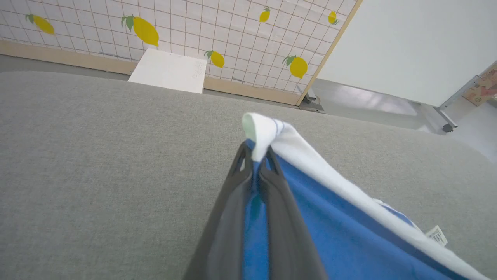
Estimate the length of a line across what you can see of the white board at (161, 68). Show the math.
Real size ≈ 21.8 cm
Endpoints: (137, 64), (204, 76)
Size in the image = √((204 − 137)² + (76 − 64)²) = 68 px
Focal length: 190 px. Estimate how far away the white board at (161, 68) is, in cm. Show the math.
Depth = focal length × real size ÷ size in the image = 190 × 21.8 ÷ 68 = 60.9 cm
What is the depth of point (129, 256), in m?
0.14
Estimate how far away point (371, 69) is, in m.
1.03
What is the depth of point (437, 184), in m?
0.30
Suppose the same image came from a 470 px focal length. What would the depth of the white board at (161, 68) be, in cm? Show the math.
Depth = focal length × real size ÷ size in the image = 470 × 21.8 ÷ 68 = 150.7 cm
